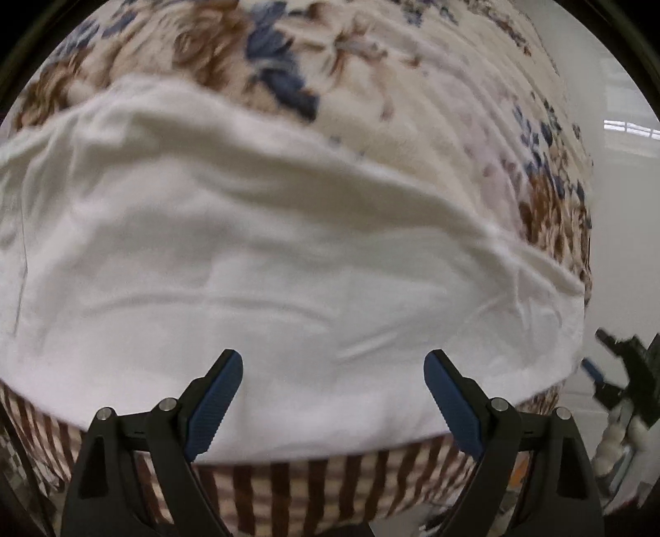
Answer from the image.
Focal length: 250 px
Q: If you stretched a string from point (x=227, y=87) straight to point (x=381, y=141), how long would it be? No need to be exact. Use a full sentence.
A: A string stretched from point (x=227, y=87) to point (x=381, y=141) would measure 123 mm.
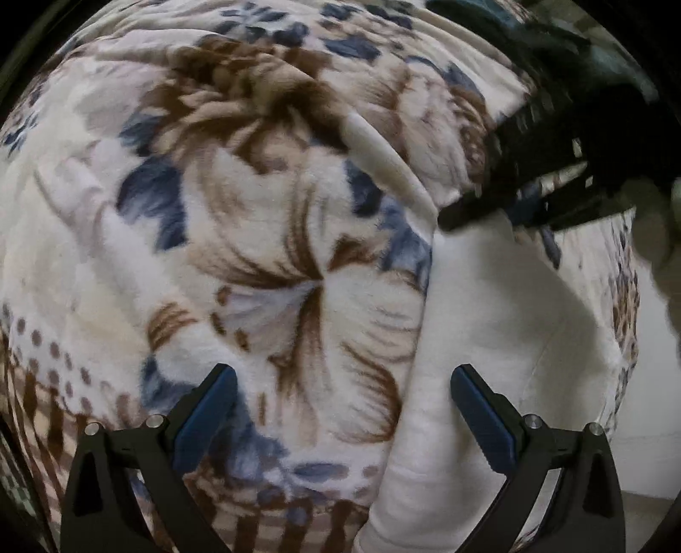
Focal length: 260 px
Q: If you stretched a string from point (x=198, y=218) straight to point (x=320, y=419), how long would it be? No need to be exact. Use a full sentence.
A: A string stretched from point (x=198, y=218) to point (x=320, y=419) would measure 127 mm.
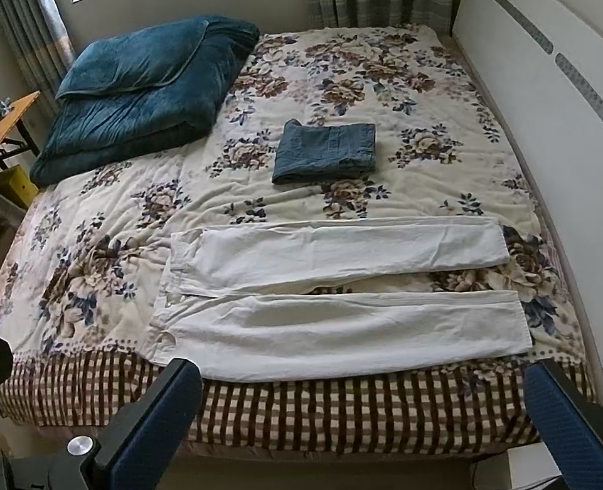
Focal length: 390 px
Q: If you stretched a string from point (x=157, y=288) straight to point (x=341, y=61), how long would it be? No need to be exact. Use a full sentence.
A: A string stretched from point (x=157, y=288) to point (x=341, y=61) would measure 1134 mm.
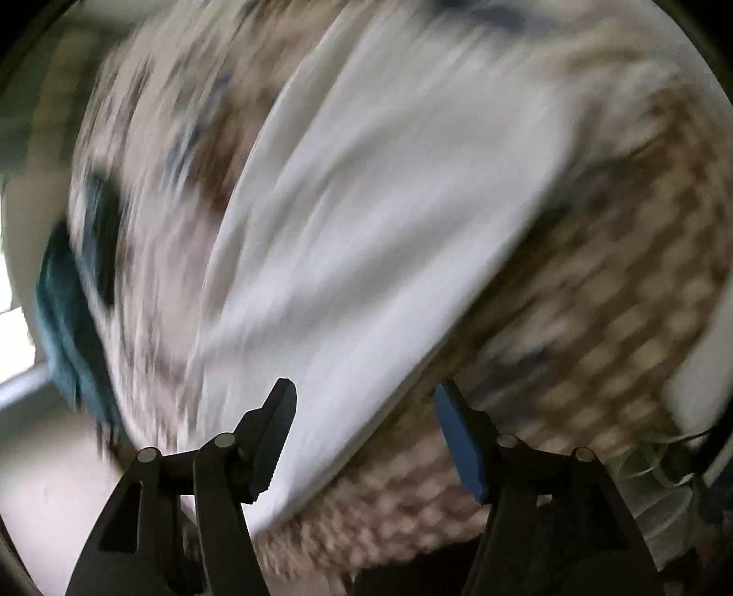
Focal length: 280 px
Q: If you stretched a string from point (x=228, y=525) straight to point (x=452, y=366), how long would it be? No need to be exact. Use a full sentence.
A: A string stretched from point (x=228, y=525) to point (x=452, y=366) would measure 154 mm.
